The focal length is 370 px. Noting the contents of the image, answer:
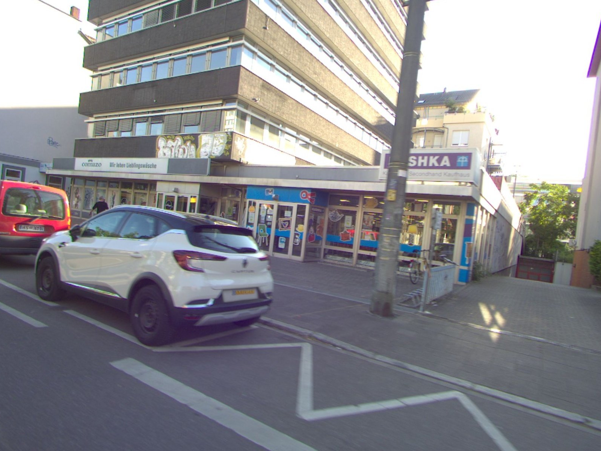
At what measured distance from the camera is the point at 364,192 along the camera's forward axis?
1298cm

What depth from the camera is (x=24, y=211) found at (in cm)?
913

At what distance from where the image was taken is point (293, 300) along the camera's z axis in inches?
311

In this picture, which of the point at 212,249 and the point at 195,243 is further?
the point at 212,249

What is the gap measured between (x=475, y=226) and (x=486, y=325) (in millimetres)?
6224

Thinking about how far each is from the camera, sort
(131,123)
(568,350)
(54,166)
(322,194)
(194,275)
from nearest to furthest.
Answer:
(194,275) < (568,350) < (322,194) < (131,123) < (54,166)

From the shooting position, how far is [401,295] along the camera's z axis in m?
9.73

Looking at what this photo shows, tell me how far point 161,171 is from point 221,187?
131 inches

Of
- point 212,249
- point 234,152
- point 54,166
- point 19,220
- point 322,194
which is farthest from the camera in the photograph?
point 54,166

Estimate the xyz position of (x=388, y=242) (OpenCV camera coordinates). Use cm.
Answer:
(168, 32, 708)

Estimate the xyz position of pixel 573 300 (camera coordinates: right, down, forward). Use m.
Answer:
(8.50, 2.25, 11.29)

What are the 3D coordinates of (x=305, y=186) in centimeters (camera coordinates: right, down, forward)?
(19, -141, 1412)

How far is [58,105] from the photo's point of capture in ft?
101

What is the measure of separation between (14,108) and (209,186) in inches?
798

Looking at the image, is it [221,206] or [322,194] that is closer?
[322,194]

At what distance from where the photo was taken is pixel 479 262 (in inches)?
548

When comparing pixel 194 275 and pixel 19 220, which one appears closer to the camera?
pixel 194 275

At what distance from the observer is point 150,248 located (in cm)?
454

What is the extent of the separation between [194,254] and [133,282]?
927mm

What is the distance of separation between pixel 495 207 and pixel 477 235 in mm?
4328

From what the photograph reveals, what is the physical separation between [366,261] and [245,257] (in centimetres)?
1224

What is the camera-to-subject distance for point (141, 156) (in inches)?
840

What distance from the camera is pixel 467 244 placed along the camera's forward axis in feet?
40.2
